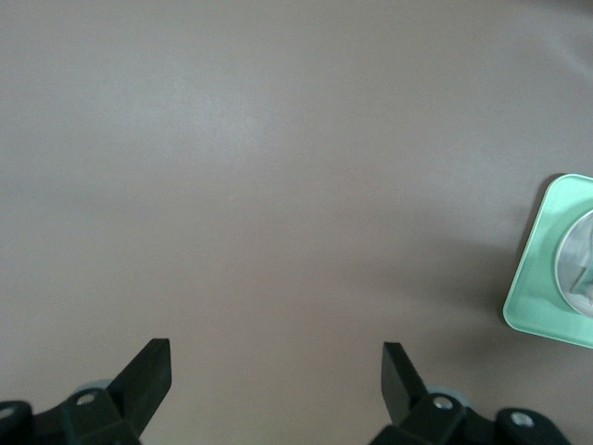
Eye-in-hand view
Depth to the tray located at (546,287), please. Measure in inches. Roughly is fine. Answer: Somewhere near 23 in.
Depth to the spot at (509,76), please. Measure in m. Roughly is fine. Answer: Its depth is about 0.54 m.
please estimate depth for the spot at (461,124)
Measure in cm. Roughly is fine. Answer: Maybe 56 cm.
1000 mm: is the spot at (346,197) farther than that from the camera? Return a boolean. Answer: False
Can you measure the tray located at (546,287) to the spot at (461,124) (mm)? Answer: 302 mm
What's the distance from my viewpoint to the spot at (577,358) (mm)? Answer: It's roughly 606 mm from the lens.
